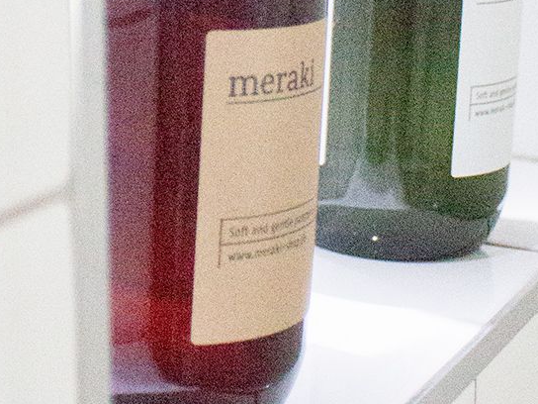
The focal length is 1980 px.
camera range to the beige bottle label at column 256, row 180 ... 0.502 metres
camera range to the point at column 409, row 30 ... 0.683 metres
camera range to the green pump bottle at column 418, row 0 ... 0.680 metres
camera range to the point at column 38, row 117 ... 0.386 metres
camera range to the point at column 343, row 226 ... 0.705 metres
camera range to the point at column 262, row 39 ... 0.499 metres
